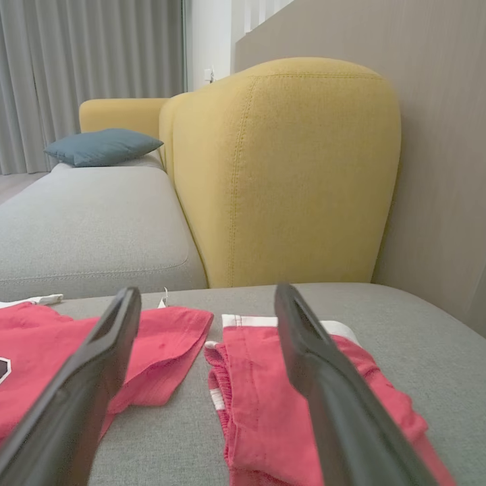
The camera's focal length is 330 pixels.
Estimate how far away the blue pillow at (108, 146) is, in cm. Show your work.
Physical size ≈ 53.1 cm
Opposite edges: (52, 156), (157, 139)
Size in pixels = √((157 - 52)² + (156 - 139)²) = 106 px
Distance from the camera = focal length × physical size / size in pixels = 330 × 53.1 / 106 = 165.3 cm
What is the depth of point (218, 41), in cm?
183.2
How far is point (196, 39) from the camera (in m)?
2.536
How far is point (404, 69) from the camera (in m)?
0.547
